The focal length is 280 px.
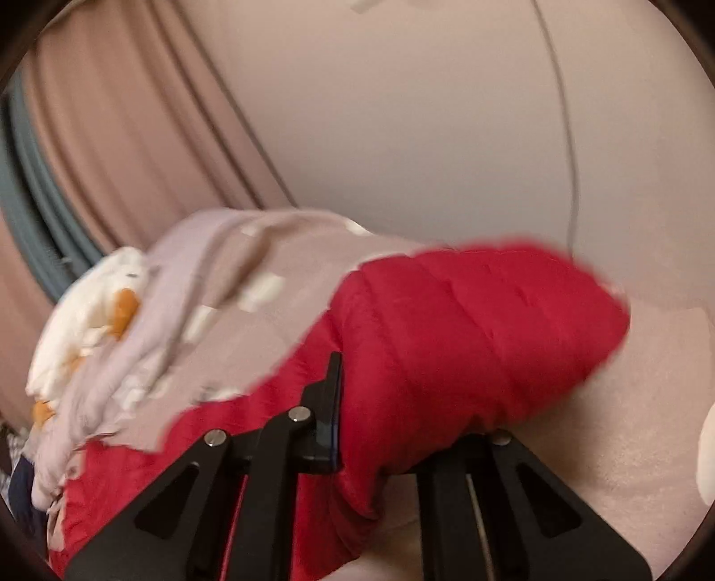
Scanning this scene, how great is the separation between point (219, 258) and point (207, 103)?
1.043 m

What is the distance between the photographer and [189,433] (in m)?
0.159

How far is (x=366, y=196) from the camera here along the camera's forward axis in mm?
880

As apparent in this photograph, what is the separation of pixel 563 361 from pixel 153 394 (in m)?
0.449

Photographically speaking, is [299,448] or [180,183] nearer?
[299,448]

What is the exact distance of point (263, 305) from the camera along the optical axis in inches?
13.45

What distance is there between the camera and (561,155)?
359 mm

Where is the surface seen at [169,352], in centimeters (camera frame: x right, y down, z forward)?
(-28.7, 9.0, 33.9)

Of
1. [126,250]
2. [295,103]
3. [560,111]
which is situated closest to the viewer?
[560,111]

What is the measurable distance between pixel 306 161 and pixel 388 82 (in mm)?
537

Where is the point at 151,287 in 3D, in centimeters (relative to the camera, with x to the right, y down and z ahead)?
(-53.9, -1.4, 56.7)

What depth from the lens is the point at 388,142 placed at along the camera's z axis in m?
0.648

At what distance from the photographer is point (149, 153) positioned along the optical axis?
2.687ft

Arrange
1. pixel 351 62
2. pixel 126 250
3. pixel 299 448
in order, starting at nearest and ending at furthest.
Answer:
pixel 299 448 < pixel 351 62 < pixel 126 250

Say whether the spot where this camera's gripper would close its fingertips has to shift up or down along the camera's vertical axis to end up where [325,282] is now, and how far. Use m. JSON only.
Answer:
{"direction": "up", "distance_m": 0.048}

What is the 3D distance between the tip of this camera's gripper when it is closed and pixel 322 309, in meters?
0.152

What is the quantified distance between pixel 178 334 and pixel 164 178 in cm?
97.2

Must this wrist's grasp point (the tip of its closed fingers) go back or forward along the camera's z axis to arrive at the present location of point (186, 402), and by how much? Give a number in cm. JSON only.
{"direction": "forward", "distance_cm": 13.2}

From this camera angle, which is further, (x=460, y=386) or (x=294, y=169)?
(x=294, y=169)

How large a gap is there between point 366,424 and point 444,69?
59.7 cm

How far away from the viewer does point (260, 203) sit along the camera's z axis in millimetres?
1218

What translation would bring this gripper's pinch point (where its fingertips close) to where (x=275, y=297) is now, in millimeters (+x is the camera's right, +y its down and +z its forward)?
(-108, -31, 213)

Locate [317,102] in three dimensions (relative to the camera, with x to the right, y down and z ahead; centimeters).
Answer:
(-12.2, -57.6, 67.8)

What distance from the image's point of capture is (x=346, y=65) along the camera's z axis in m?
0.516

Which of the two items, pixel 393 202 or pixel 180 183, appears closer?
pixel 393 202

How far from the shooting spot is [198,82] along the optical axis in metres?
0.822
